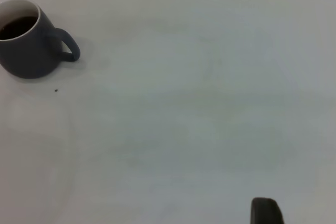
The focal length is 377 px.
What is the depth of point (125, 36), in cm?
58.8
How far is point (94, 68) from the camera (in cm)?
56.0
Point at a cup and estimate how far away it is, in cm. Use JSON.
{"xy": [25, 42], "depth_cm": 48.9}
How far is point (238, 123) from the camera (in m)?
0.518
